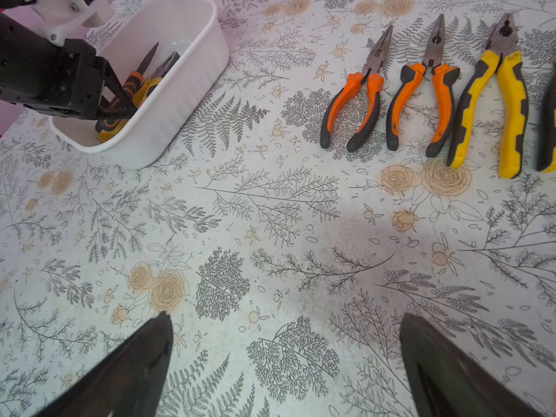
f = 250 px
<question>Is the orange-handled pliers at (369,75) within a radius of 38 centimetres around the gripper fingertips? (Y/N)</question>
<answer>Y</answer>
